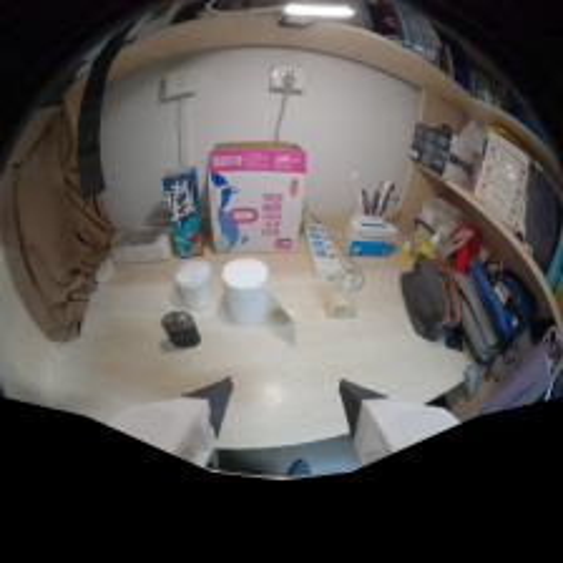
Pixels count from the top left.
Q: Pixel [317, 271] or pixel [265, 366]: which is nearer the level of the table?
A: pixel [265, 366]
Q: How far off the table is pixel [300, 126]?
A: 32.7 cm
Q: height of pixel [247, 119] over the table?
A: 34.1 cm
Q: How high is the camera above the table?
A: 36.0 cm
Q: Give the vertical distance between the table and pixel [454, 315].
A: 7.8 cm
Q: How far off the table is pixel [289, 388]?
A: 0.0 cm
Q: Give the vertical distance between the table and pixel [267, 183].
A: 19.8 cm
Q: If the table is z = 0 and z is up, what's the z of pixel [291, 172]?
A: 22.6 cm
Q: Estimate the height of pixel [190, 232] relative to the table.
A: 8.3 cm
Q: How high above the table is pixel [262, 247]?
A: 2.0 cm
